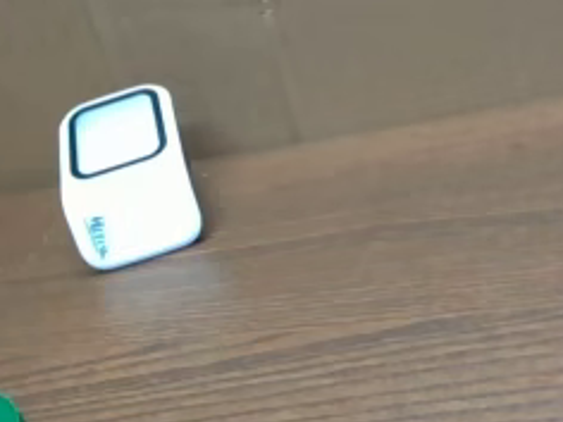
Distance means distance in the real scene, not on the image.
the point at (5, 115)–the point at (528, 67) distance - 0.46 meters
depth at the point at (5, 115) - 0.71 meters
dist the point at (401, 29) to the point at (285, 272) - 0.23 meters
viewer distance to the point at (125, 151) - 0.55 meters
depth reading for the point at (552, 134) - 0.55 meters
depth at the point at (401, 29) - 0.59 meters
